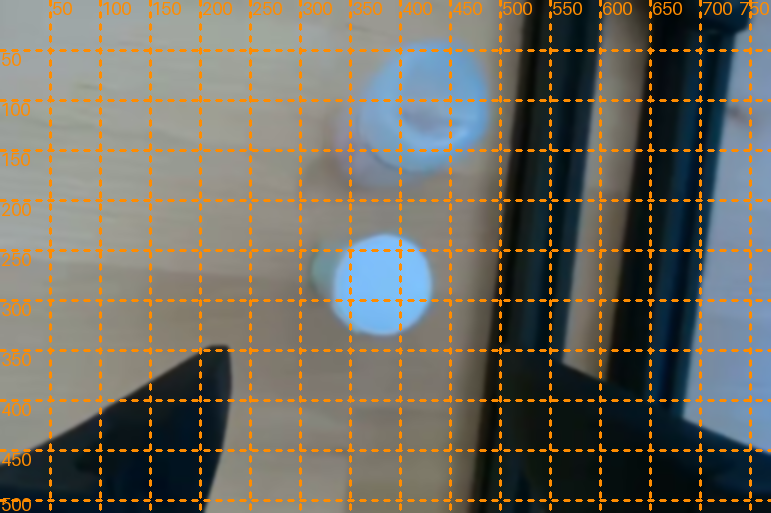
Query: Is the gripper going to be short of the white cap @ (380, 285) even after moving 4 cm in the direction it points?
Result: no
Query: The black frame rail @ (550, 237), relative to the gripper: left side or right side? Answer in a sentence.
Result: That's right.
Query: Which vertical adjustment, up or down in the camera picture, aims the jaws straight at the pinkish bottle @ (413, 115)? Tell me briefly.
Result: In the picture, up.
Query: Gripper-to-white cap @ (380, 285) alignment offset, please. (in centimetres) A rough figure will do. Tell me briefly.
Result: 0 cm to the right and 1 cm up, roughly.
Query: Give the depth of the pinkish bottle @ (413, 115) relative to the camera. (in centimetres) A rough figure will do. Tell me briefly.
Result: Depth: 13 cm.
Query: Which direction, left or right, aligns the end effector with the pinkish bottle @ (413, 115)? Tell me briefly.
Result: Right!
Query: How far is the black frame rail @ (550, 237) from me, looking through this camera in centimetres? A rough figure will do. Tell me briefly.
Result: 18 cm or so.
